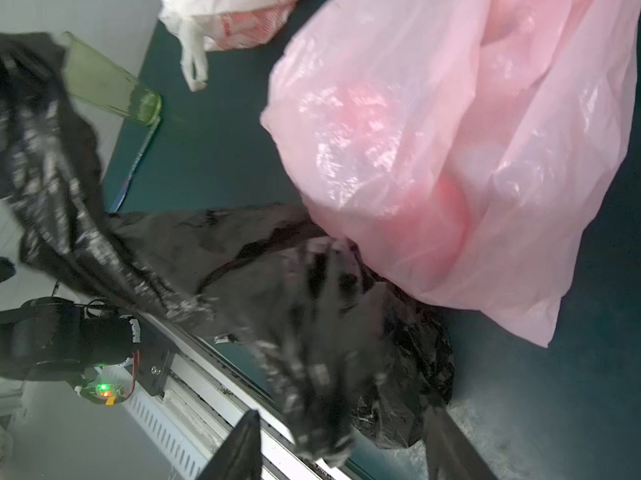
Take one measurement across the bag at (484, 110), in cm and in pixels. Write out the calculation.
Physical size ≈ 21.1 cm
Edges: (292, 39), (620, 161)
Apparent size = √((620 − 292)² + (161 − 39)²) = 350 px
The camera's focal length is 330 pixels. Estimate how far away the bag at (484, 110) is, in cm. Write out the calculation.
Distance from the camera = focal length × physical size / apparent size = 330 × 21.1 / 350 = 19.9 cm
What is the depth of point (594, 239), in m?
0.243
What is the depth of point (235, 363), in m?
0.395
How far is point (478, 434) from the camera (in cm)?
25.7
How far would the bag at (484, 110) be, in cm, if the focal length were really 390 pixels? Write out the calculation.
Distance from the camera = focal length × physical size / apparent size = 390 × 21.1 / 350 = 23.5 cm
